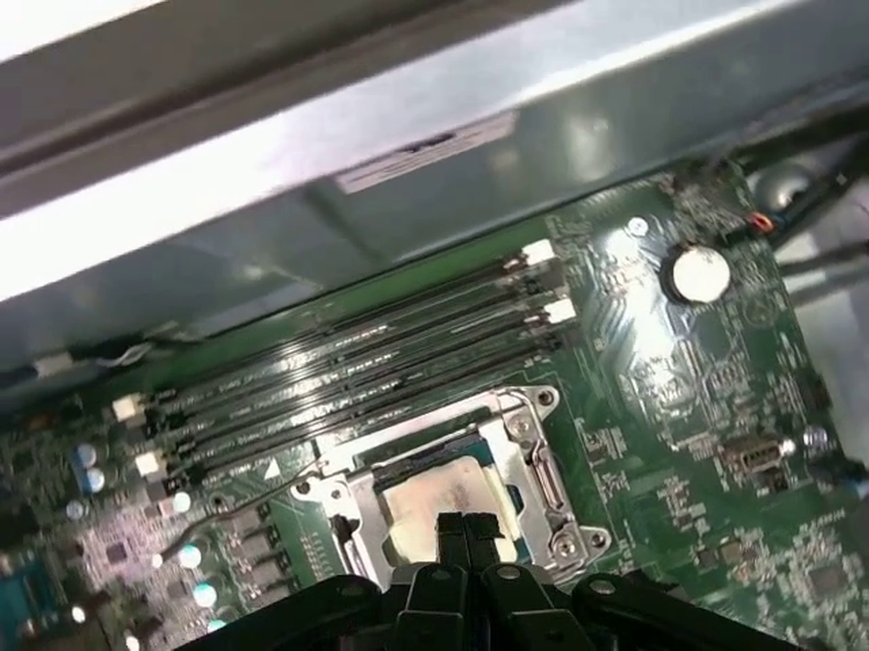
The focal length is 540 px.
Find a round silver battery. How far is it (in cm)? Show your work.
Location: (698, 273)
Edges: (671, 274), (731, 274)
Size in pixels = 731 - 671 = 60 px
Physical size ≈ 2.1 cm
Distance = focal length · physical size / size in pixels = 540 · 2.1 / 60 = 18.9 cm
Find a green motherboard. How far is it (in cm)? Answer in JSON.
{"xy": [679, 408], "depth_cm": 19.6}
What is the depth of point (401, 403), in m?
0.195
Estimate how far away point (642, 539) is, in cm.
19.7
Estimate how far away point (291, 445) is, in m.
0.196
